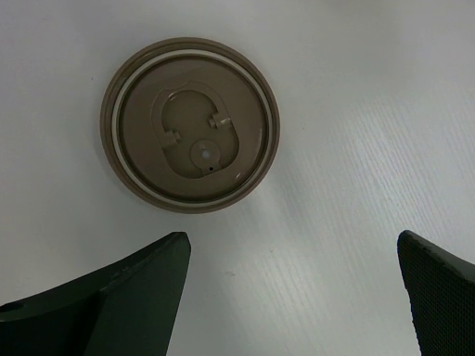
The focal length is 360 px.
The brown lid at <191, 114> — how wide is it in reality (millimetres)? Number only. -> 118
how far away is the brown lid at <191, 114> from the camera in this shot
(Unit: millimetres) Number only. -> 250
